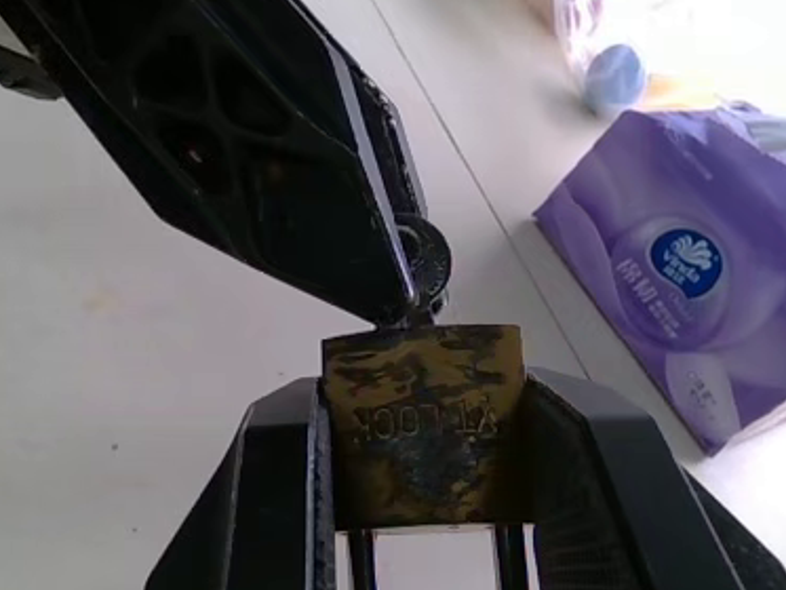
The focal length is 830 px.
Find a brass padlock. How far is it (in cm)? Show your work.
Position in the image: (422, 399)
Opposite edges: (421, 326), (428, 522)
Span in the image = √((428 − 421)² + (522 − 326)²) = 196 px
Physical span ≈ 2.2 cm
Distance from the camera = focal length × physical span / span in the image = 830 × 2.2 / 196 = 9.3 cm
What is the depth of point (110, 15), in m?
0.095
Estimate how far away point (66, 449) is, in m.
0.204
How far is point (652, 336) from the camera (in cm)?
31.3
